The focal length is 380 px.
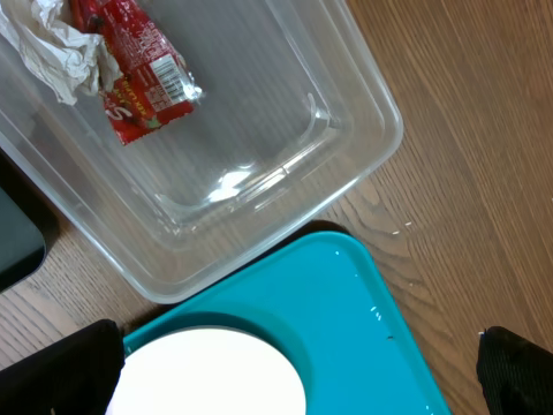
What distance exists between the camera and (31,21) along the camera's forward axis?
0.251m

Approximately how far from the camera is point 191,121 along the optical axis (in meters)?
0.299

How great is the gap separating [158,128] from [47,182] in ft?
0.321

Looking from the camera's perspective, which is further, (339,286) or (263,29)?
(339,286)

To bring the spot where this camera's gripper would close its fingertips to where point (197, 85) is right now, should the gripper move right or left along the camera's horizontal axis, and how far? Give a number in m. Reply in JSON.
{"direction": "left", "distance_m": 0.063}

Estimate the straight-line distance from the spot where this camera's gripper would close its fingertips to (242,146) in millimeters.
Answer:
233

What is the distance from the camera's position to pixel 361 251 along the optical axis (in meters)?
0.341

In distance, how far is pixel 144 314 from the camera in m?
0.335

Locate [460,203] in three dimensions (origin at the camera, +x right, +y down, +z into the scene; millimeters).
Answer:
(179, -4, 353)

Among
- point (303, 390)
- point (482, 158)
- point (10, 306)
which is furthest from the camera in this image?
point (303, 390)

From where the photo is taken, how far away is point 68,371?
7.7 cm

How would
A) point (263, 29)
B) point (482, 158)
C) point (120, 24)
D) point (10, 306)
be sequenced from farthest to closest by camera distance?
point (482, 158) → point (10, 306) → point (263, 29) → point (120, 24)

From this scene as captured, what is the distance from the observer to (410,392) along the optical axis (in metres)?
0.398

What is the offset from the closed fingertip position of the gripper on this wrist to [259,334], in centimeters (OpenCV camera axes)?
(-2.1, 8.6, 25.9)

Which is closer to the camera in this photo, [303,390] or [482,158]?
[482,158]

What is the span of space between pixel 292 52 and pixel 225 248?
17.1 cm

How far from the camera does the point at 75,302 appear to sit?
324 millimetres

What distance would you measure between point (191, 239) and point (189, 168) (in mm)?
60

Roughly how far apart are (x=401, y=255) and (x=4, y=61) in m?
0.355

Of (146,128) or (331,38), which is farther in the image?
(331,38)

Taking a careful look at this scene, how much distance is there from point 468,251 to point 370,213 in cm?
11.8

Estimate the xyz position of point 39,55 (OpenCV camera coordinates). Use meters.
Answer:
(-0.157, -0.101, 0.259)

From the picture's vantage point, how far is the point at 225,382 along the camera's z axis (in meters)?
0.353

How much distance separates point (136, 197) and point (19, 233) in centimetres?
9.3

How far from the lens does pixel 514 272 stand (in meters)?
0.381

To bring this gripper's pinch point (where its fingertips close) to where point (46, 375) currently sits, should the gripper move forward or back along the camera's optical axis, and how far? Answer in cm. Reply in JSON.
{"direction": "back", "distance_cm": 2.4}

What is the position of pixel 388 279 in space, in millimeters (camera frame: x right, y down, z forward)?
(111, 71, 361)
